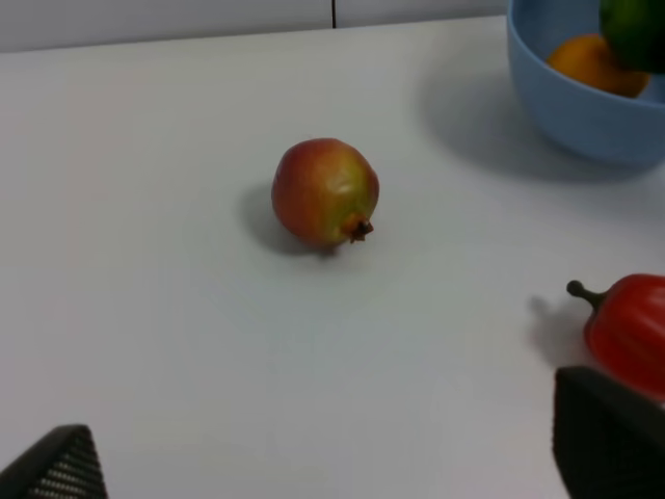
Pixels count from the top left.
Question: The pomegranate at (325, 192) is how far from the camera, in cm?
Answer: Roughly 36.0 centimeters from the viewpoint.

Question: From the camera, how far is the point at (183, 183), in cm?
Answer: Its depth is about 46.2 centimeters.

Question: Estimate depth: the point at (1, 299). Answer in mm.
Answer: 393 millimeters from the camera.

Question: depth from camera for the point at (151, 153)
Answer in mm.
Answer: Roughly 484 millimeters.

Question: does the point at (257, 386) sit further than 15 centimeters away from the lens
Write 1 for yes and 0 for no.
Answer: 1

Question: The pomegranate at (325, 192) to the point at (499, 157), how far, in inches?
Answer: Estimated: 7.1 inches.

